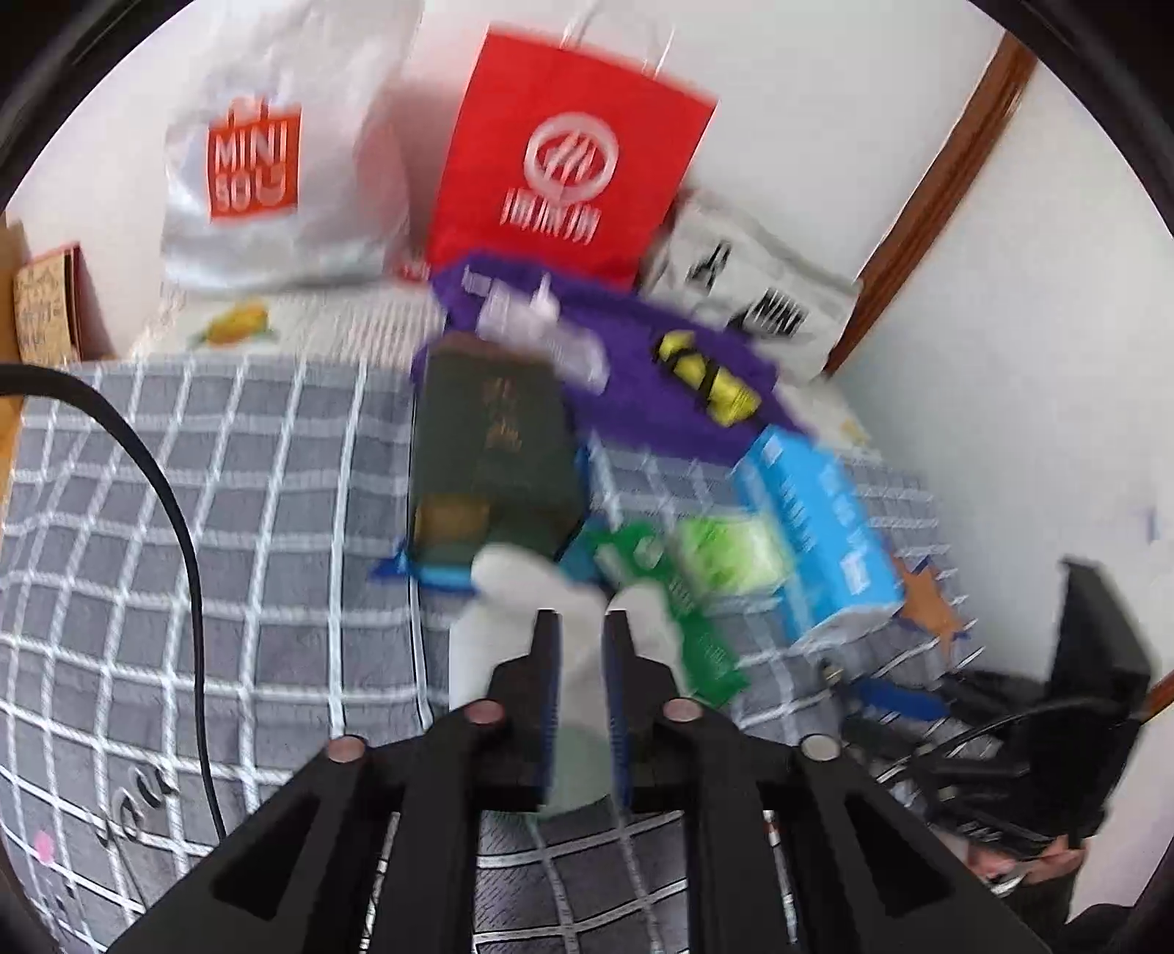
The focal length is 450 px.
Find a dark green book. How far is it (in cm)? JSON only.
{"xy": [495, 475], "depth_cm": 20.1}
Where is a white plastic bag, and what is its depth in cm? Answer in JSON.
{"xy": [287, 183], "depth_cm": 21.6}
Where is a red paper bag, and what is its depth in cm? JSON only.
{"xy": [572, 147], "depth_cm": 31.8}
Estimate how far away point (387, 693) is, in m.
0.176
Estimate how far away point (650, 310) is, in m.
0.461
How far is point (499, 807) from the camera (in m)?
0.065
